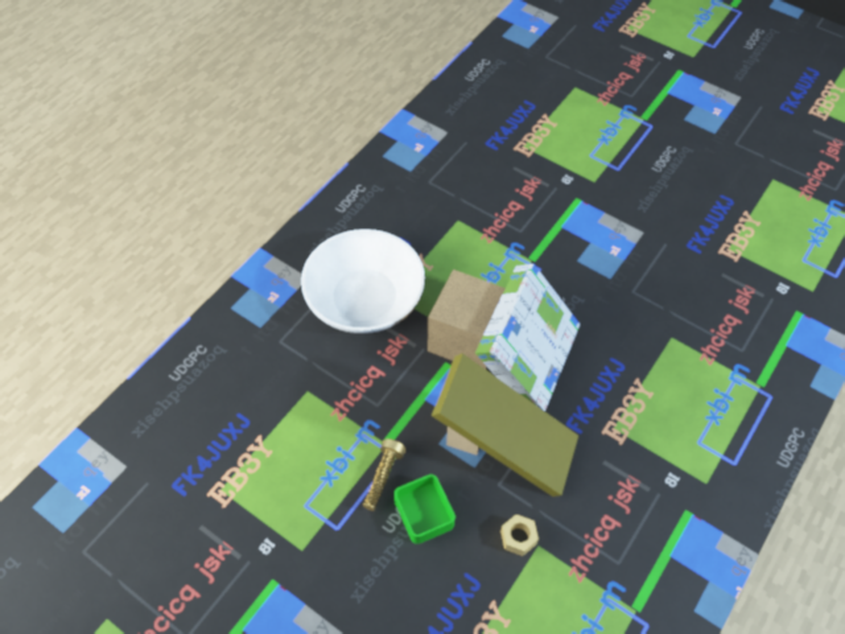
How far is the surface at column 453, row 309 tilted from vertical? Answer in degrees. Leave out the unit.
90
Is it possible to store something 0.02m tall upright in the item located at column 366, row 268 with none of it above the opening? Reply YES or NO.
YES
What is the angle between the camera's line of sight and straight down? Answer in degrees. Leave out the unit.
33
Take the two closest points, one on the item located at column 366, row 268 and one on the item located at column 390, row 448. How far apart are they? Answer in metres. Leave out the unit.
0.15
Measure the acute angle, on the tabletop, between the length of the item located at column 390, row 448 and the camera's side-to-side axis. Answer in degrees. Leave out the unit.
70
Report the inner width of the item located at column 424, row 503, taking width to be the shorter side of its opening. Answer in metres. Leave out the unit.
0.05
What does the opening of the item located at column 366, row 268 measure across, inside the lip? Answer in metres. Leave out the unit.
0.16
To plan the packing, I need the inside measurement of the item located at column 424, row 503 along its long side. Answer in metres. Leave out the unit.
0.06
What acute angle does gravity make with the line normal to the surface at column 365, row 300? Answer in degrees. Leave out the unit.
0
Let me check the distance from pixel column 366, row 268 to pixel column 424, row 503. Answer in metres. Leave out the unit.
0.36
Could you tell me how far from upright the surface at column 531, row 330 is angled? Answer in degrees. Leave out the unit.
39
